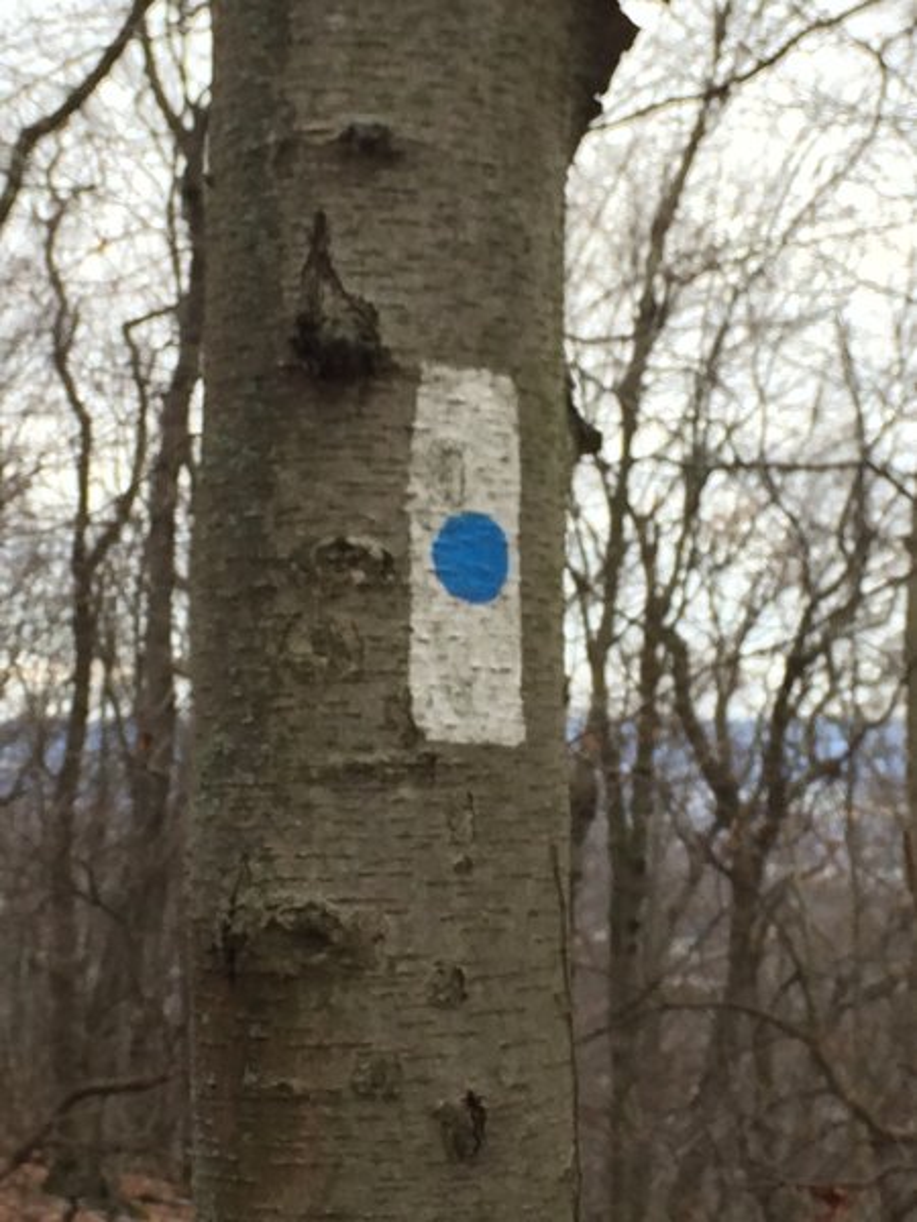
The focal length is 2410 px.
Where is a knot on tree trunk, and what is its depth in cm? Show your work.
Pixel: (335, 318)
Opposite edges: (316, 212), (351, 379)
Size in pixels = sqrt((351 - 316)^2 + (379 - 212)^2) = 171 px
Actual size ≈ 6.9 cm
Depth = focal length * actual size / size in pixels = 2410 * 6.9 / 171 = 97.2 cm
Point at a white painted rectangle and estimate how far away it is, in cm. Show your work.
Pixel: (465, 557)
Opposite edges: (465, 369), (469, 740)
Size in pixels = sqrt((469 - 465)^2 + (740 - 369)^2) = 371 px
Actual size ≈ 15.3 cm
Depth = focal length * actual size / size in pixels = 2410 * 15.3 / 371 = 99.4 cm
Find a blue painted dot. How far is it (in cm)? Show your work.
Pixel: (471, 557)
Opposite edges: (463, 514), (481, 601)
Size in pixels = sqrt((481 - 463)^2 + (601 - 514)^2) = 89 px
Actual size ≈ 3.7 cm
Depth = focal length * actual size / size in pixels = 2410 * 3.7 / 89 = 100.2 cm
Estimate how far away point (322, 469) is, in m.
0.98
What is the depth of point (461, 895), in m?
0.96
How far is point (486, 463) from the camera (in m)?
1.01
